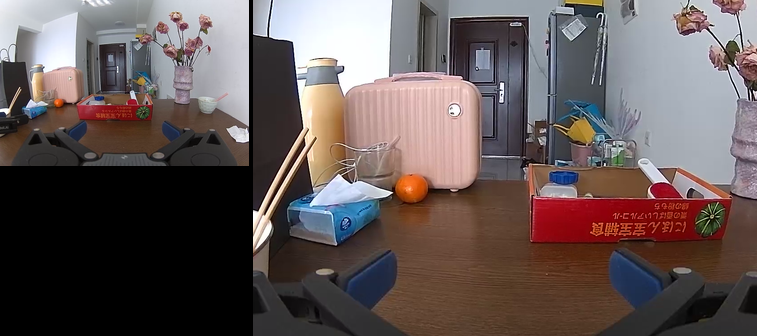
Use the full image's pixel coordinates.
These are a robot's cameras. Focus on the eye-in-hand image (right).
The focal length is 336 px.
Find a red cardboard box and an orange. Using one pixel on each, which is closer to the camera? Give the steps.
Red cardboard box: pixel (629, 225), depth ≈ 46.4 cm
Orange: pixel (412, 188), depth ≈ 63.3 cm
Depths: 46.4 < 63.3
Answer: red cardboard box
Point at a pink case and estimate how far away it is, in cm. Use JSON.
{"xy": [415, 135], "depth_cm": 68.8}
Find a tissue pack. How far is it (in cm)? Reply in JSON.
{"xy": [333, 218], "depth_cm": 43.0}
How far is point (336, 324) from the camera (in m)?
0.067
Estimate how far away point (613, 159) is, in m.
2.123
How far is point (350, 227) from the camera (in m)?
0.465
